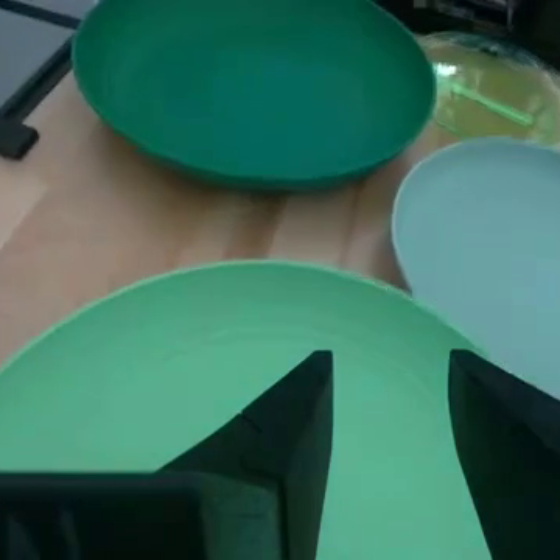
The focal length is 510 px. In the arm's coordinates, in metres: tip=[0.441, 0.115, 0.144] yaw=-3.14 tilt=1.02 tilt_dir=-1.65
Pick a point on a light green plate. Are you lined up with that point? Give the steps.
Light green plate: at (122, 391)
Where the gripper would land if it went straight down: (321, 516)
Error right in the image ≈ -0.090 m
Error up in the image ≈ 0.041 m
Image right, in the arm's axes = (cos(yaw), sin(yaw)) = (cos(-3.14), sin(-3.14)) = (-1.000, -0.002)
Image up, in the arm's axes = (-sin(yaw), cos(yaw)) = (0.002, -1.000)
Move = error right × image right + error up × image up = -0.090 × (-1.000, -0.002) + 0.041 × (0.002, -1.000) = (0.090, -0.041) m
Goal = tip + move = (0.441, 0.115) + (0.090, -0.041) = (0.531, 0.074) m
Distance to move = √(0.090² + (-0.041)²) = 0.099 m
Lined up (within 0.02 m)? 0.099 ≥ 0.02, so no
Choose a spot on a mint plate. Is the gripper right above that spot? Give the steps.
Mint plate: at (548, 288)
Where the gripper would land if it went straight down: (321, 516)
Error right in the image ≈ 0.135 m
Error up in the image ≈ 0.134 m
Image right, in the arm's axes = (cos(yaw), sin(yaw)) = (cos(-3.14), sin(-3.14)) = (-1.000, -0.002)
Image up, in the arm's axes = (-sin(yaw), cos(yaw)) = (0.002, -1.000)
Move = error right × image right + error up × image up = 0.135 × (-1.000, -0.002) + 0.134 × (0.002, -1.000) = (-0.135, -0.134) m
Goal = tip + move = (0.441, 0.115) + (-0.135, -0.134) = (0.306, -0.019) m
Distance to move = √((-0.135)² + (-0.134)²) = 0.190 m
Lined up (within 0.02 m)? 0.190 ≥ 0.02, so no
